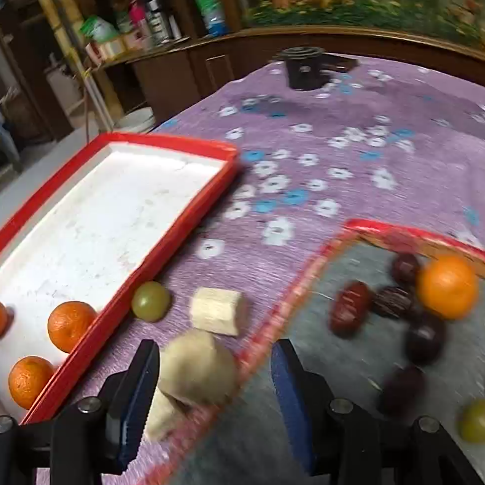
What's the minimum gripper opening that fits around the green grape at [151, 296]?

0.023 meters.

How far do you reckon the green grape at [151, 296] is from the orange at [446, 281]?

0.172 meters.

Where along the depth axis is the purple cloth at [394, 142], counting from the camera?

0.254 meters.

